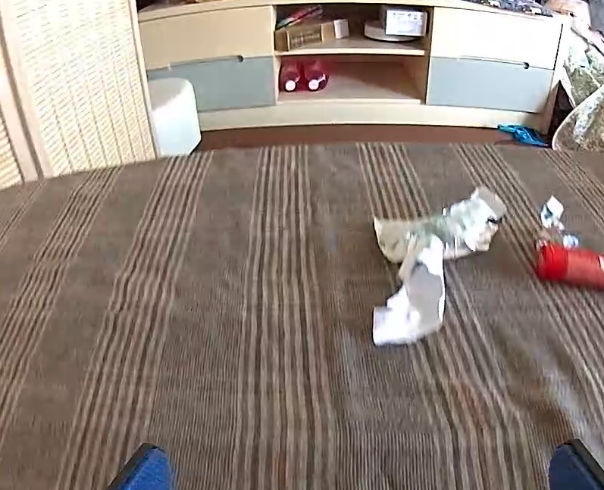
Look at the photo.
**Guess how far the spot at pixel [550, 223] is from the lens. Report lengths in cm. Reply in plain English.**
Looks like 38.3 cm.

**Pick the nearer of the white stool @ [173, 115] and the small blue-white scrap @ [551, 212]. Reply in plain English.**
The small blue-white scrap is nearer the lens.

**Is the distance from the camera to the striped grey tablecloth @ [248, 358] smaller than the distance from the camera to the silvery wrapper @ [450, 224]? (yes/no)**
yes

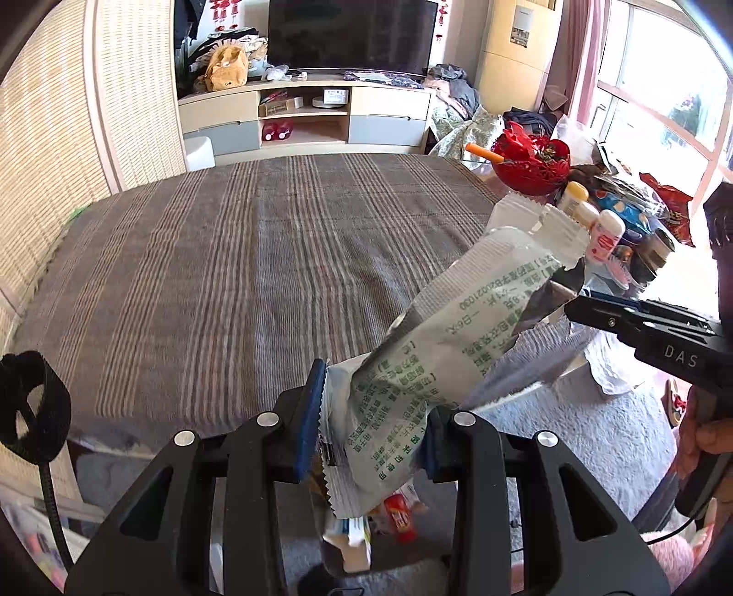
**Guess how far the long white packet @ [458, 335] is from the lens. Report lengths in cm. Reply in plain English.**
Looks like 8.1 cm.

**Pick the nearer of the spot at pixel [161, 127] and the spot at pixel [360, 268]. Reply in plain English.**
The spot at pixel [360, 268] is nearer the lens.

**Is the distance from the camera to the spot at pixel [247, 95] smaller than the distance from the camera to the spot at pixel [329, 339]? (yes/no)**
no

